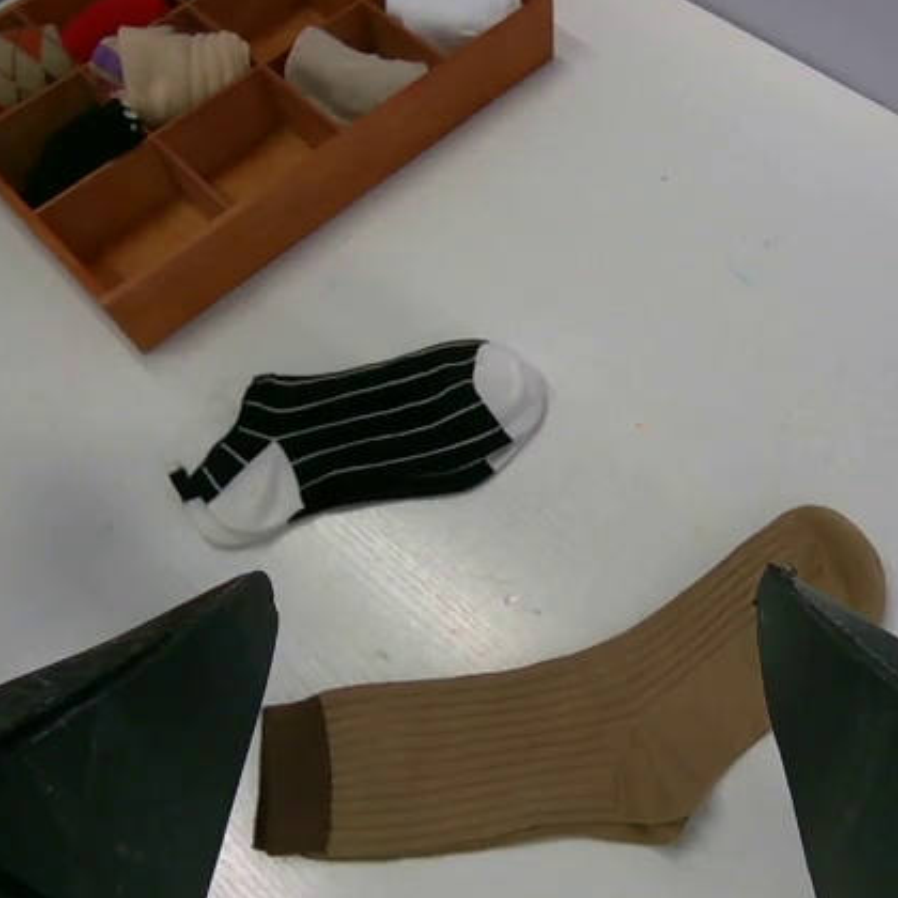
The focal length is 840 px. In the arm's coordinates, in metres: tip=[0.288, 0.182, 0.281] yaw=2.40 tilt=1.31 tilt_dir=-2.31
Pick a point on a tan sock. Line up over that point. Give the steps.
Tan sock: pixel (606, 742)
Where the gripper would land: (556, 771)
Gap right in the picture ~ 0.023 m
Gap up in the picture ~ 0.013 m
Picture right, in the arm's axes = (cos(yaw), sin(yaw)) = (cos(2.40), sin(2.40)) = (-0.737, 0.675)
Picture up, in the arm's axes = (-sin(yaw), cos(yaw)) = (-0.675, -0.737)
Move = gap right * picture right + gap up * picture up = 0.023 * (-0.737, 0.675) + 0.013 * (-0.675, -0.737) = (-0.026, 0.006) m
Target = tip + move = (0.288, 0.182) + (-0.026, 0.006) = (0.262, 0.188) m
Length of the move = sqrt((-0.026)**2 + 0.006**2) = 0.027 m
Lined up to begin with (within 0.02 m)? 0.027 >= 0.02, so no
